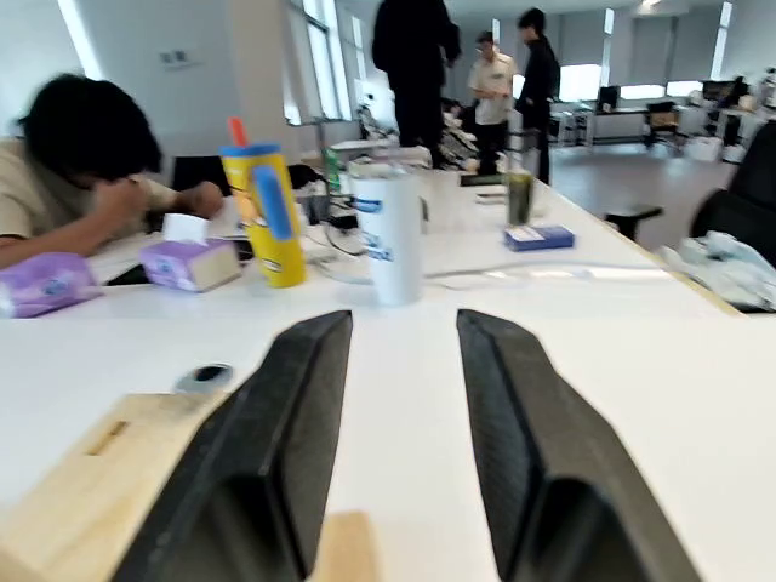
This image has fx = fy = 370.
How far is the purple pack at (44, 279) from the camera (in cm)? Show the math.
Actual size: about 8.8 cm
Edges: (38, 256), (54, 310)
Size in pixels = sqrt((54 - 38)^2 + (310 - 256)^2) = 56 px
Depth = focal length * actual size / size in pixels = 370 * 8.8 / 56 = 58.1 cm
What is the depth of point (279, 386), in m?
0.062
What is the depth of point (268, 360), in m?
0.068
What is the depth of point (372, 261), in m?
0.491
